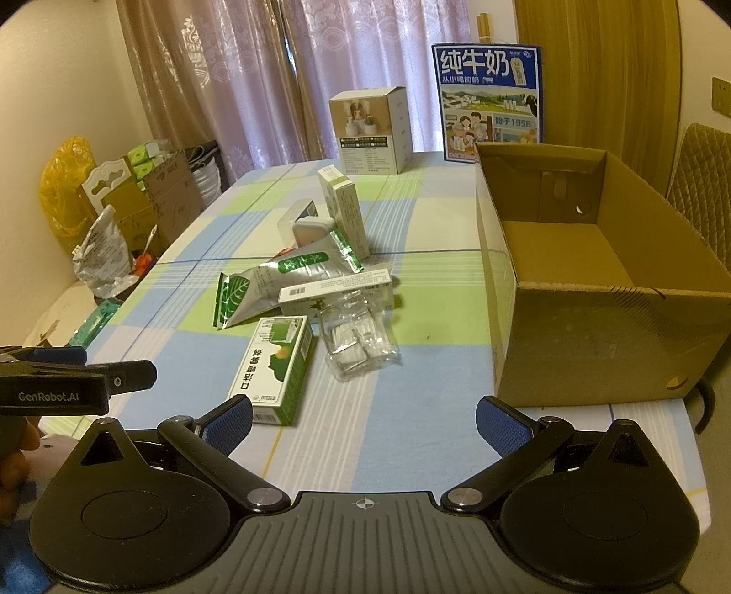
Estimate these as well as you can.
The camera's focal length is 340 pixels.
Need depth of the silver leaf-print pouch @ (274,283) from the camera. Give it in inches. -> around 14.8 in
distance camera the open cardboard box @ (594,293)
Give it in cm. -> around 17.4 cm
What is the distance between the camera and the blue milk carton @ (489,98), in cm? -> around 52.5 cm
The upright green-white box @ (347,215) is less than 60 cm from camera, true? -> yes
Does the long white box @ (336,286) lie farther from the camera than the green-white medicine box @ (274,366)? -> yes
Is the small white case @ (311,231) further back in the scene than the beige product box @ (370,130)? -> no
